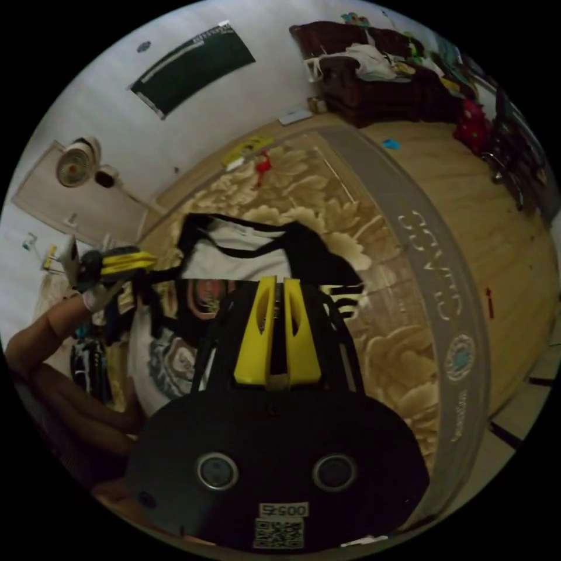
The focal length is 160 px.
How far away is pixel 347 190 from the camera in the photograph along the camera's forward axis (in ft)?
0.923

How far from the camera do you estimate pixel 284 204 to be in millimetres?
323

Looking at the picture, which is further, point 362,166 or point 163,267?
point 163,267

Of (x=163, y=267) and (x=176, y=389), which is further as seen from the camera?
(x=163, y=267)

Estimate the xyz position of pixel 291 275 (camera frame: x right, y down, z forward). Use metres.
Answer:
(0.017, -0.014, 0.272)

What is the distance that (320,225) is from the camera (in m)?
0.281

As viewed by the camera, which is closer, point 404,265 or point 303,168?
point 404,265

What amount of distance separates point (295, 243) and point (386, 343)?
0.720 feet

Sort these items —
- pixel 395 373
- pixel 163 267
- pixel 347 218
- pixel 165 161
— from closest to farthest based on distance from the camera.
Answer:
pixel 395 373, pixel 347 218, pixel 163 267, pixel 165 161

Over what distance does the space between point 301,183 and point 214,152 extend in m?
2.138

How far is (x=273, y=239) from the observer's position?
0.305 meters

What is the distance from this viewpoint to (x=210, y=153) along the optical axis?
1.616 metres

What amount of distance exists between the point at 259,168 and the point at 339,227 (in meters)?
0.295

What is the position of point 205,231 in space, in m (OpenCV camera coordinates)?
(-0.187, -0.130, 0.371)

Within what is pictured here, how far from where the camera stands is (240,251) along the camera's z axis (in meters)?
0.322

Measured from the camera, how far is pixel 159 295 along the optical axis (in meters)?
0.398

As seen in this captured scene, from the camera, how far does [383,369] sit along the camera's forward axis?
18.8 centimetres

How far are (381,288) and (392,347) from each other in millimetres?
89

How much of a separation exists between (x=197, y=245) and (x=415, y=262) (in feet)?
1.531

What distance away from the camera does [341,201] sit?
0.917 ft

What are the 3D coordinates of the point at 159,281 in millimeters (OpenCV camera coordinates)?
(-356, -8, 403)

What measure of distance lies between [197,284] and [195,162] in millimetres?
2295

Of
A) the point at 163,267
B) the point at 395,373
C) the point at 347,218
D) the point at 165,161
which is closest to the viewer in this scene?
the point at 395,373
